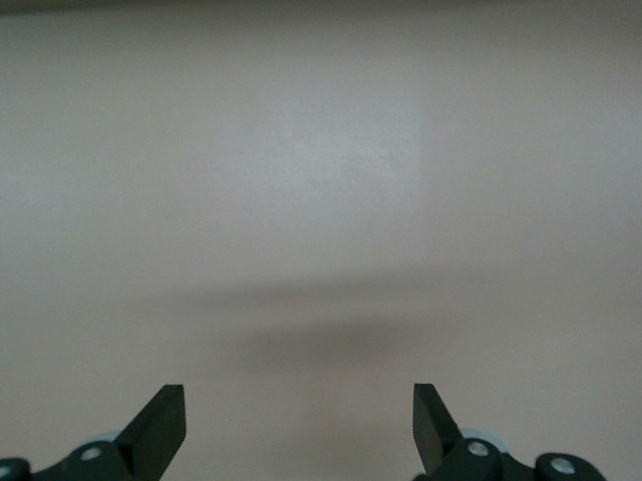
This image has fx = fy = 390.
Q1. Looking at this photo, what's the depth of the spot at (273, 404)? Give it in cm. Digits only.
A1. 57.5

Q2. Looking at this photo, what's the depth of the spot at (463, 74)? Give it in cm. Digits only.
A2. 54.2

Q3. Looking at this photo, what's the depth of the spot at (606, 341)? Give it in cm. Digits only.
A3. 57.0

